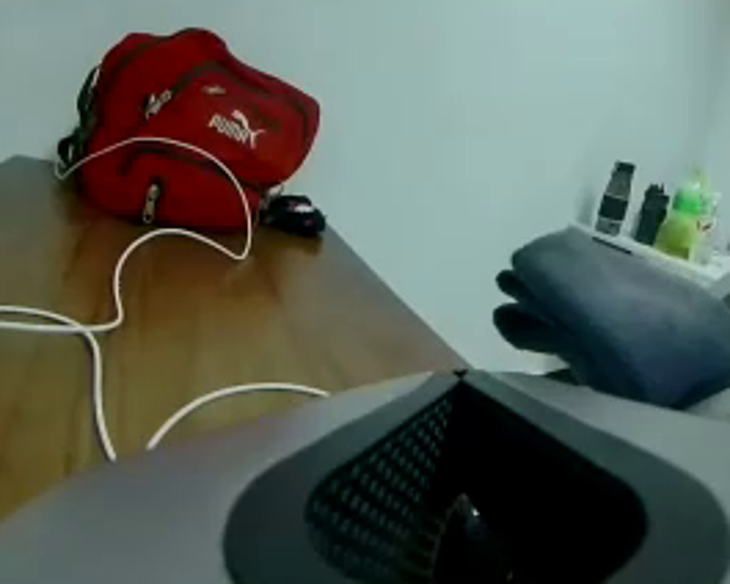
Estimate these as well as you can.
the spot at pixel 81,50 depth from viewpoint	63.3 cm.
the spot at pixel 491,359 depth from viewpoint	144.2 cm.
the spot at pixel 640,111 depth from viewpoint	126.6 cm.
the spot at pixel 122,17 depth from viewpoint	63.0 cm.
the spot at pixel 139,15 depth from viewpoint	63.7 cm.
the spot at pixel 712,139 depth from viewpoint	158.3 cm.
